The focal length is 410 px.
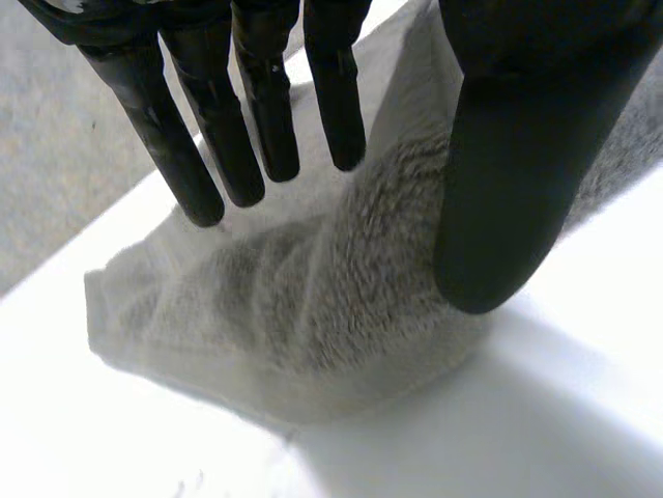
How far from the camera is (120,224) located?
530 millimetres

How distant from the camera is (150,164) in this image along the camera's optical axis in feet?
2.073

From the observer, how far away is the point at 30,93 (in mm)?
534

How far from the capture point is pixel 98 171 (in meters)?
0.599

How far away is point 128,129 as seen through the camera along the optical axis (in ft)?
1.980

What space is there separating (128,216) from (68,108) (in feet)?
0.592

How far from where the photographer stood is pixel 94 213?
0.609 m

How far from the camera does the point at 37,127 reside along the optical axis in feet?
1.796

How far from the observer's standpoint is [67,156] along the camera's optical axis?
57.3 centimetres

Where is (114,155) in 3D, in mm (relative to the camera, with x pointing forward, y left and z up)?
(604, 326, 146)

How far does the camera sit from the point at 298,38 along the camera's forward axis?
69.8cm

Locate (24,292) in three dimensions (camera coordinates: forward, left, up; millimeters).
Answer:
(523, 400, -51)

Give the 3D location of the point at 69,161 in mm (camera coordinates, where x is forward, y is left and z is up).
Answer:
(577, 376, 130)
